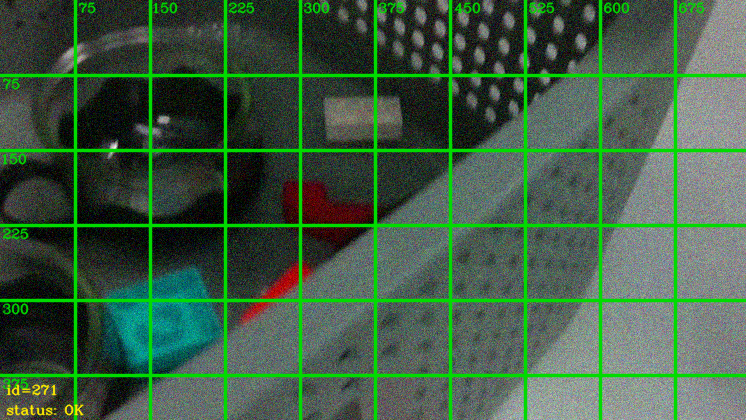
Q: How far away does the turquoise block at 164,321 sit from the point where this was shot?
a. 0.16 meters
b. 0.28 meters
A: b
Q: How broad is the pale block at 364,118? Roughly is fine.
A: 0.02 meters
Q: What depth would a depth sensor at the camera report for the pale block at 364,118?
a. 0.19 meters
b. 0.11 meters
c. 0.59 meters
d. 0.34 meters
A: d
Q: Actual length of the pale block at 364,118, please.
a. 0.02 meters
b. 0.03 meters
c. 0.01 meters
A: b
